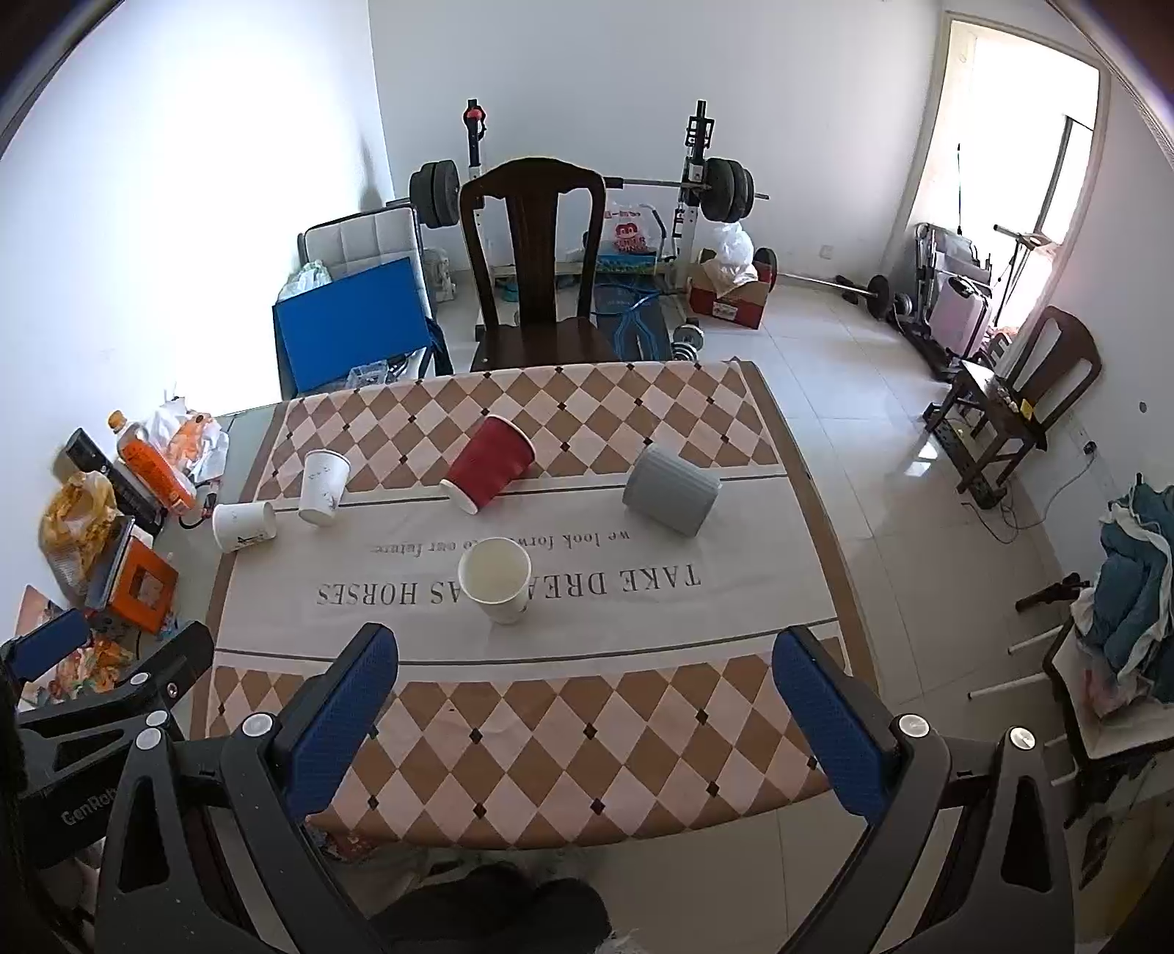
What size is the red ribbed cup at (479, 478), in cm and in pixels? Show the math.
Physical span ~ 12.4 cm
Edge pixels: (459, 506), (517, 428)
Span in the image = sqrt((517 - 459)**2 + (506 - 428)**2) = 97 px
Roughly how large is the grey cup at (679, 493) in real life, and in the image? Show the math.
Physical span ~ 10.3 cm
Edge pixels: (632, 470), (710, 509)
Span in the image = sqrt((710 - 632)**2 + (509 - 470)**2) = 87 px
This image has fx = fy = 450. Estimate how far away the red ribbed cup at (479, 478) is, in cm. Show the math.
Distance from the camera = focal length * physical span / span in the image = 450 * 12.4 / 97 = 57.5 cm
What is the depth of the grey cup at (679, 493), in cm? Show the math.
Distance from the camera = focal length * physical span / span in the image = 450 * 10.3 / 87 = 53.3 cm
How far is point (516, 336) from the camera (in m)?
1.38
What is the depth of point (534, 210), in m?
1.14
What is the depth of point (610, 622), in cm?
50.9
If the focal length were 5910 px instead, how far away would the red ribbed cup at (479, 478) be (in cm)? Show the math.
Distance from the camera = focal length * physical span / span in the image = 5910 * 12.4 / 97 = 755.5 cm
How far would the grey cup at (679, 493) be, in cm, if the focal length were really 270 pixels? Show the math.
Distance from the camera = focal length * physical span / span in the image = 270 * 10.3 / 87 = 32.0 cm
